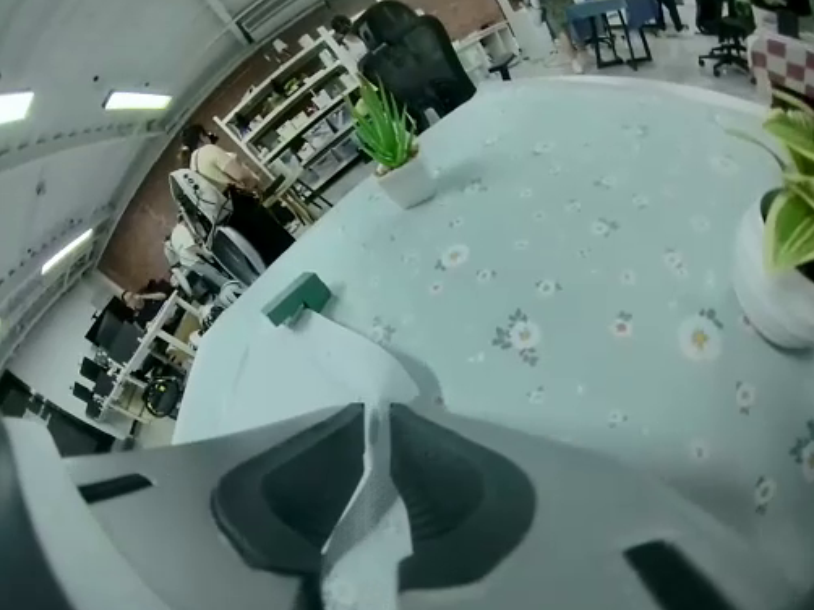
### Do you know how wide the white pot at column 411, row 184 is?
0.047 metres

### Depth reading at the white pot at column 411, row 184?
0.230 metres

